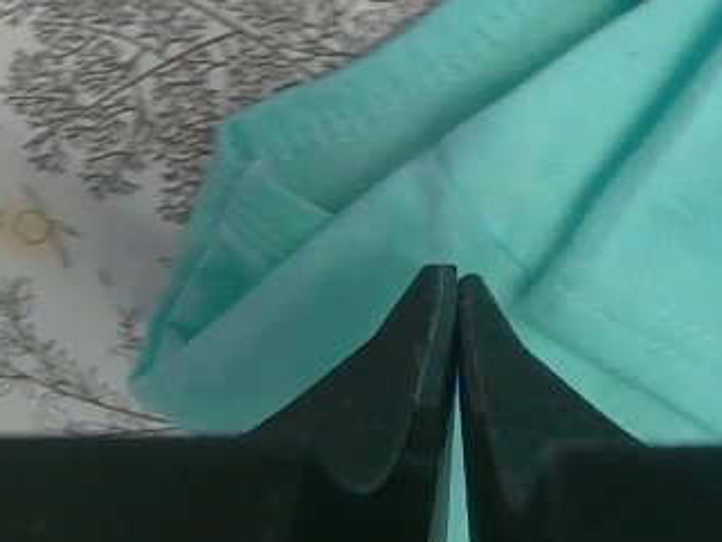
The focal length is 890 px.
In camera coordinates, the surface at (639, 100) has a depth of 15.3 cm.
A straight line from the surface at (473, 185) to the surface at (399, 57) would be 2.7 cm long.
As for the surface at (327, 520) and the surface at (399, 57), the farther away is the surface at (399, 57).
